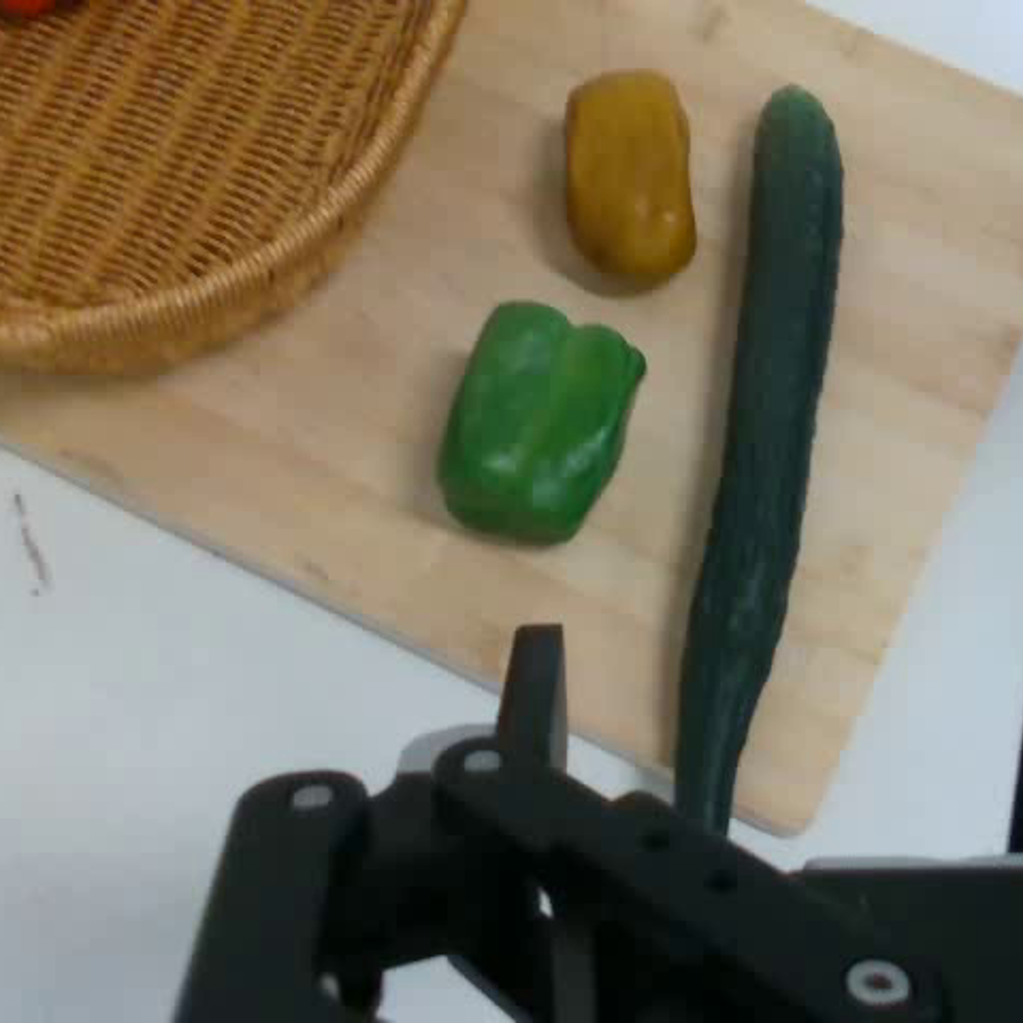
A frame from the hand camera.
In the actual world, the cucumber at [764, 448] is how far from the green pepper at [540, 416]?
Approx. 8.8 cm.
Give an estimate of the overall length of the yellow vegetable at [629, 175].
Approx. 8.9 cm.
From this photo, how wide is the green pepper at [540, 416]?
Approx. 6.4 cm.
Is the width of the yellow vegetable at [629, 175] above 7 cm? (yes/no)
No.
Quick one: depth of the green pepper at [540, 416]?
Approx. 45.2 cm.
